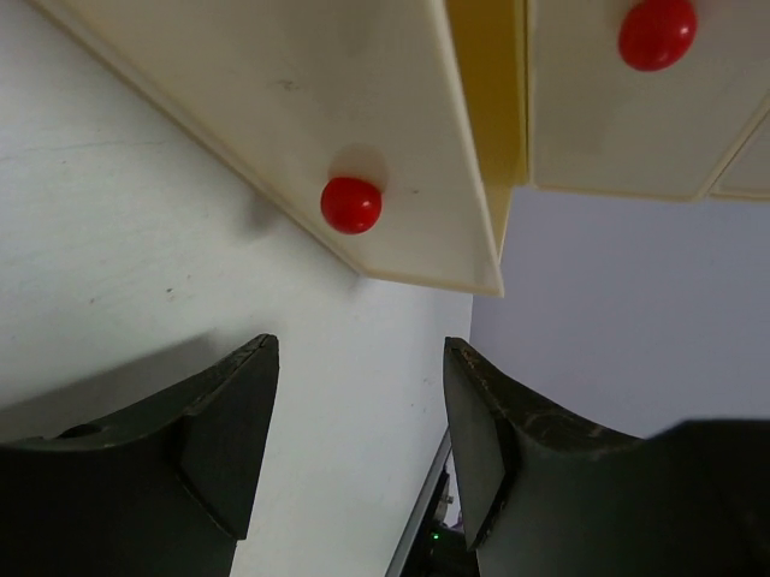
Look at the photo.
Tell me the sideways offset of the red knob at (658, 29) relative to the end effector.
8.0 centimetres to the right
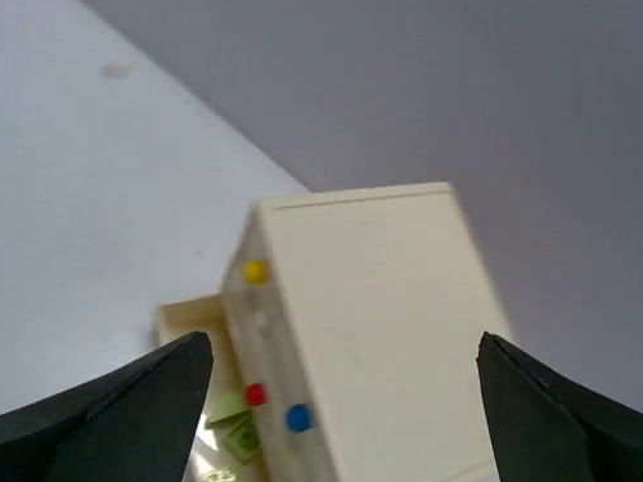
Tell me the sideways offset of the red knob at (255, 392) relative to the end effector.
8.3 centimetres to the left
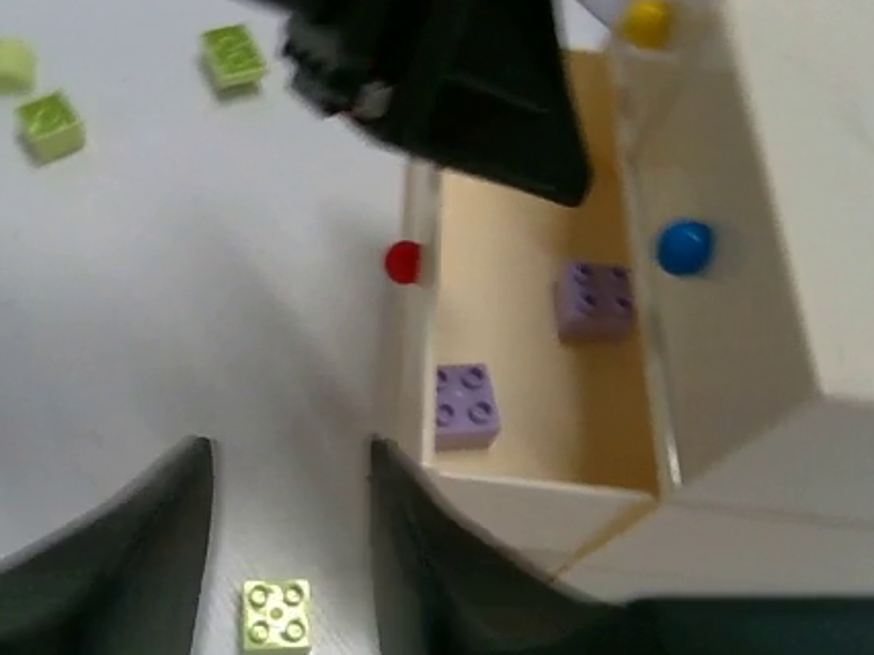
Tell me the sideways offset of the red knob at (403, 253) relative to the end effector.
3.8 centimetres to the right
